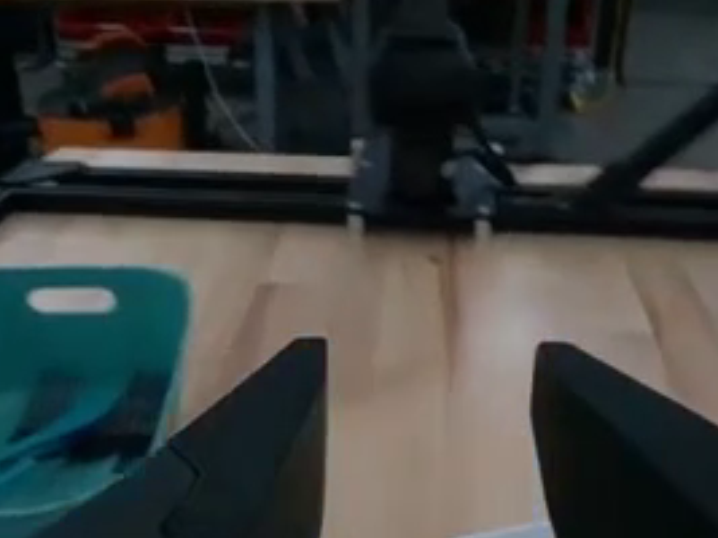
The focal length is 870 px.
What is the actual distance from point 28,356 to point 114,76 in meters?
2.562

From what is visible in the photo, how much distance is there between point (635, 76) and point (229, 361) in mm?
4468

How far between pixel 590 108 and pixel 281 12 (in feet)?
5.581

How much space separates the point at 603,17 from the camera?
4526 mm

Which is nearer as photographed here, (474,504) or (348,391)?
(474,504)

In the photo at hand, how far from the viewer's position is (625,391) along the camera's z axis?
0.294ft

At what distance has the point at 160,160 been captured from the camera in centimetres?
88.8

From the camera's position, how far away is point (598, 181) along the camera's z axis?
29.44 inches

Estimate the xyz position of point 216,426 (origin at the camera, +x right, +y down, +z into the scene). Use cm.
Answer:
(-1.3, 1.4, 8.0)

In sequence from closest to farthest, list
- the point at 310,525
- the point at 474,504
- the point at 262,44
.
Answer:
the point at 310,525
the point at 474,504
the point at 262,44

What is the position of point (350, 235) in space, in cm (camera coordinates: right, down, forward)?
(-0.7, -2.9, 73.9)

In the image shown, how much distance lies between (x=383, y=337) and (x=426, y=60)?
234mm

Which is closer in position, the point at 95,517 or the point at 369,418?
the point at 95,517

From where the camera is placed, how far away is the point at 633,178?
740 mm

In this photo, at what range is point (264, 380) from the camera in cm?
9.3

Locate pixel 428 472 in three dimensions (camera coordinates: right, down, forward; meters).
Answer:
(0.036, 0.105, 0.456)

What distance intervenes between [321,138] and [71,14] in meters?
0.999

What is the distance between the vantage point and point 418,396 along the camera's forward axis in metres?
0.518

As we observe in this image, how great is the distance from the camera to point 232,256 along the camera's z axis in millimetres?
697

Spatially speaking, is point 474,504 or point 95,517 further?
point 474,504

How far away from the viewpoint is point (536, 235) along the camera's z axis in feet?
2.437

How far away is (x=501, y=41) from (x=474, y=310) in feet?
10.624

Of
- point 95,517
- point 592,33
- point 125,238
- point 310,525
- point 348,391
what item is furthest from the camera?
point 592,33
